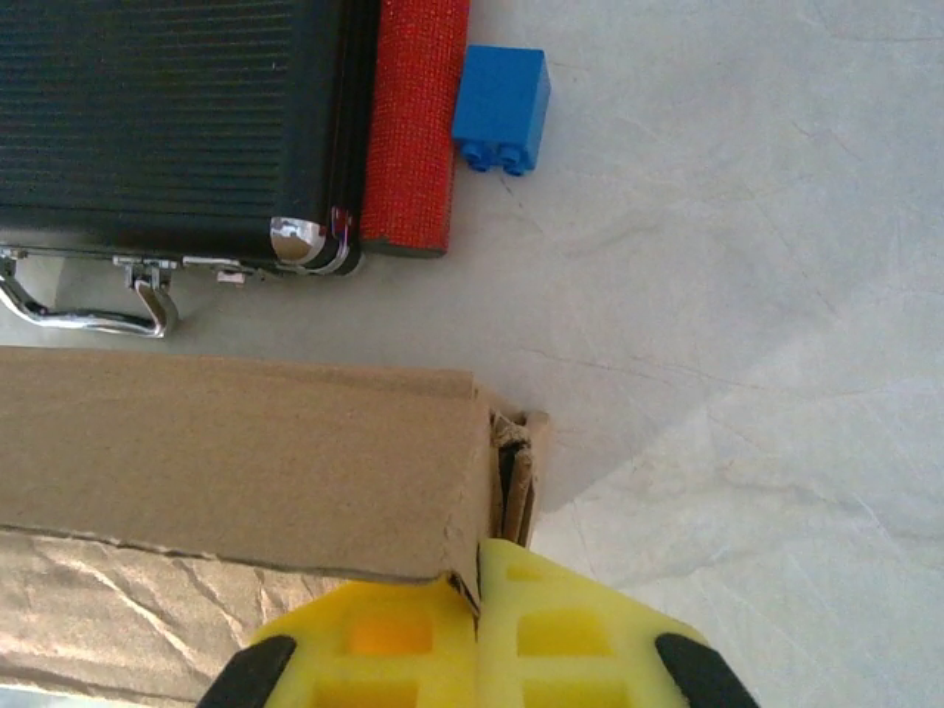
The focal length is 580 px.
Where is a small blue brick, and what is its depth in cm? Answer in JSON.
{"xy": [499, 106], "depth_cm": 23.0}
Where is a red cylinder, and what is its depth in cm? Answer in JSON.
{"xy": [413, 126], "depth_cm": 23.3}
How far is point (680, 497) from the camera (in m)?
0.242
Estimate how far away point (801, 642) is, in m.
0.230
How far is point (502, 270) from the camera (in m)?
0.261
